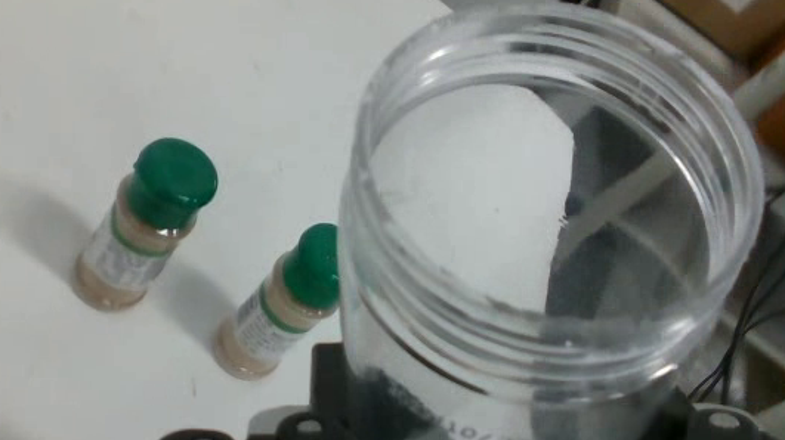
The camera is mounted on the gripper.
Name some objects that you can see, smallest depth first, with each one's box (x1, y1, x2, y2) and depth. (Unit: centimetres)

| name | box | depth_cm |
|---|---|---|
| green-capped spice bottle | [75, 139, 217, 310] | 38.4 |
| green-capped spice bottle | [214, 223, 339, 379] | 41.3 |

